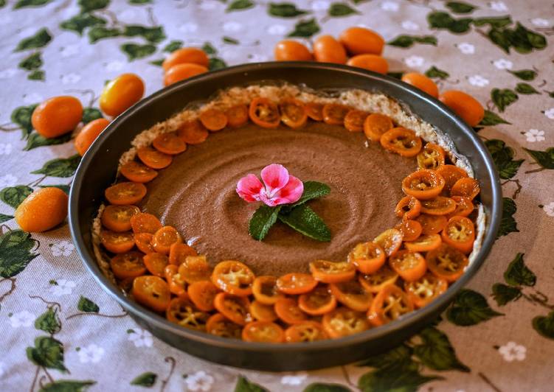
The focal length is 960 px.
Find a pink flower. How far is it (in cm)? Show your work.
Pixel: (271, 186)
Edge pixels: (237, 187), (303, 186)
Span in the image = sqrt((303 - 237)^2 + (187 - 186)^2) = 66 px
Physical span: about 3.8 cm
Depth = focal length * physical span / span in the image = 960 * 3.8 / 66 = 55.3 cm
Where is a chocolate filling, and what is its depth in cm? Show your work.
Pixel: (306, 160)
Edge pixels: (142, 202), (414, 166)
Span in the image = sqrt((414 - 142)^2 + (202 - 166)^2) = 274 px
Physical span: about 16.2 cm
Depth = focal length * physical span / span in the image = 960 * 16.2 / 274 = 56.8 cm
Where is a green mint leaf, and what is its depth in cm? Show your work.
Pixel: (307, 222)
Edge pixels: (279, 214), (330, 236)
Span in the image = sqrt((330 - 279)^2 + (236 - 214)^2) = 56 px
Physical span: about 3.1 cm
Depth = focal length * physical span / span in the image = 960 * 3.1 / 56 = 53.1 cm
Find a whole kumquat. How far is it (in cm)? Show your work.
Pixel: (57, 116)
Edge pixels: (32, 127), (82, 105)
Span in the image = sqrt((82 - 32)^2 + (127 - 105)^2) = 55 px
Physical span: about 3.5 cm
Depth = focal length * physical span / span in the image = 960 * 3.5 / 55 = 61.1 cm
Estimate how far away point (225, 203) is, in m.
0.557
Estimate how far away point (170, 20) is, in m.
0.747
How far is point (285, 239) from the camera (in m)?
0.534
